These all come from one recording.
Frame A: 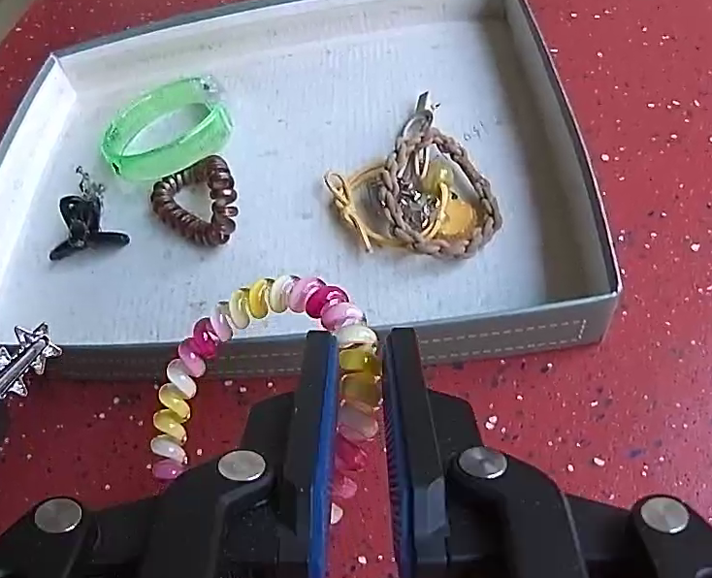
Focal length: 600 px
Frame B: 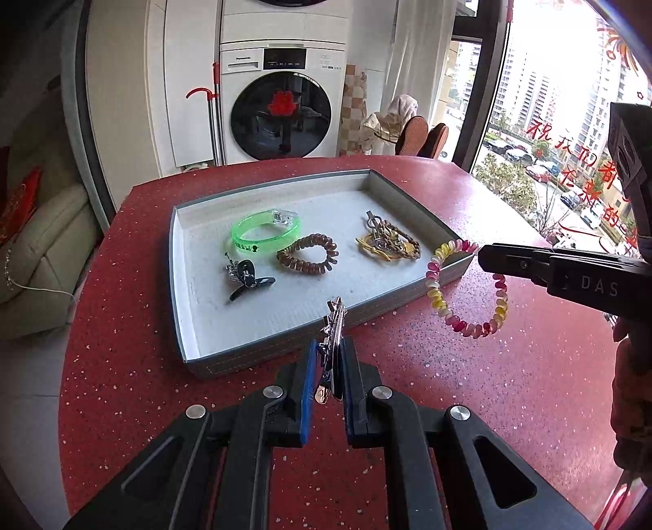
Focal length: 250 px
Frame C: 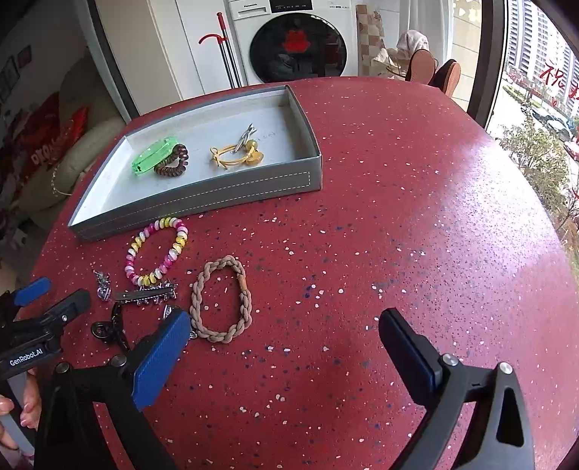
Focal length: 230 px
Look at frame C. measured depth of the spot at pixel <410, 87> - 364 millimetres
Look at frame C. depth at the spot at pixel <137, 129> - 305 millimetres
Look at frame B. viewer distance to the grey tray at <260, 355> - 170 millimetres
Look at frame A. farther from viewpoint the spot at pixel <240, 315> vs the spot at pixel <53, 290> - The spot at pixel <53, 290>
